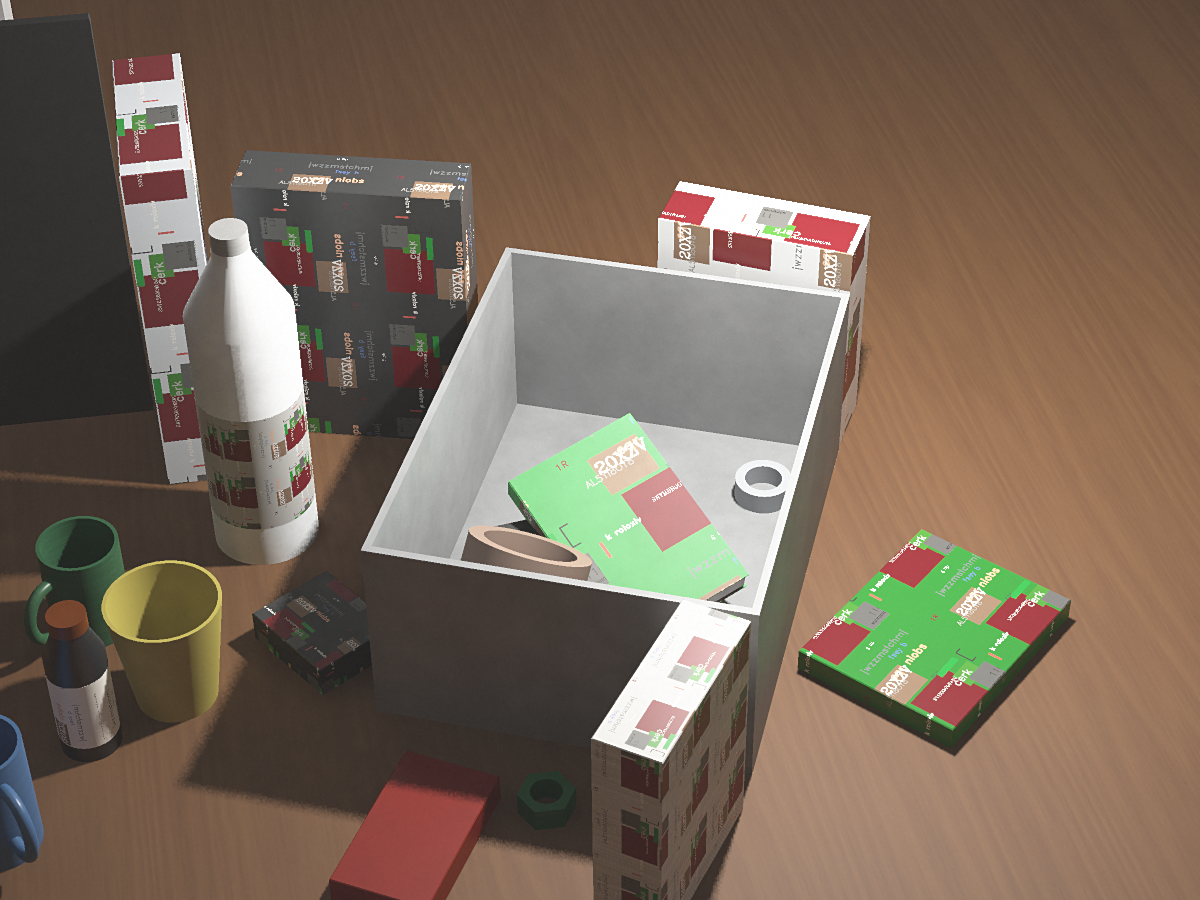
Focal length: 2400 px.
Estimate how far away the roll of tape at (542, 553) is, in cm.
192.8
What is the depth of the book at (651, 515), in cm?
203.1
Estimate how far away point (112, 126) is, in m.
2.549
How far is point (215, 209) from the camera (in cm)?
242.7
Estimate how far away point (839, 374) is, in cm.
203.3
